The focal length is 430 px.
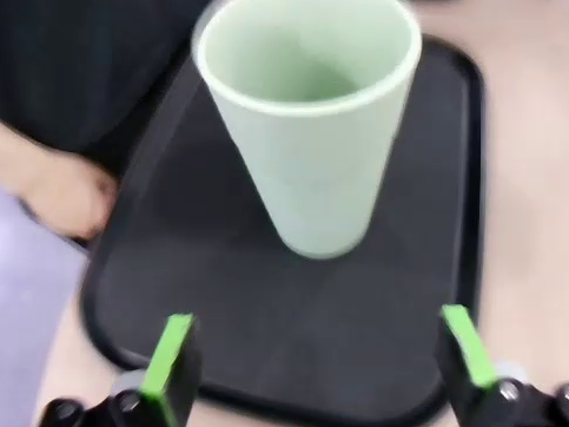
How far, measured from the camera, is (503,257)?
0.859 feet

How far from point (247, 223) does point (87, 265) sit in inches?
4.80

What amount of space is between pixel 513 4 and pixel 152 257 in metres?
0.441

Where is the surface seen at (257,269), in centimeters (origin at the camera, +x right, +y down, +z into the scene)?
(-1.8, 3.7, 27.9)

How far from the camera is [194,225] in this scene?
30.0 cm

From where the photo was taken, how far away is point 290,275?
27.4cm

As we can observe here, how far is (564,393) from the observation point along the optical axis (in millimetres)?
82

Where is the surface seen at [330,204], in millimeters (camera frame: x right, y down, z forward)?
(21, -4, 198)

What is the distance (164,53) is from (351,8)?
29.1 cm

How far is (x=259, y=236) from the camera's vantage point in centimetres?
28.9

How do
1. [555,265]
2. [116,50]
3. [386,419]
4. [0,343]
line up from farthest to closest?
[0,343] → [116,50] → [555,265] → [386,419]

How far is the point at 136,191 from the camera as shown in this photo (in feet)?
1.043

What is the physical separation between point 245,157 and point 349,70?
75 millimetres

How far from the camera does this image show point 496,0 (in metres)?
0.387

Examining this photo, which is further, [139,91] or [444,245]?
[139,91]

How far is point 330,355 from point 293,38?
0.180 m

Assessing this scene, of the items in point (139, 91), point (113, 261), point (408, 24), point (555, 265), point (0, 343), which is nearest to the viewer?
point (408, 24)

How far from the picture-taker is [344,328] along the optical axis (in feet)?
0.834

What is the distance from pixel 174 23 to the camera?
407 mm

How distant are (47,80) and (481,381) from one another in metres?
0.389

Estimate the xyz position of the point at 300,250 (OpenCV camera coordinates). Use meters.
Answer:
(0.011, 0.024, 0.276)

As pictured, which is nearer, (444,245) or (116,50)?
(444,245)

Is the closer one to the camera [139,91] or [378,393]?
[378,393]
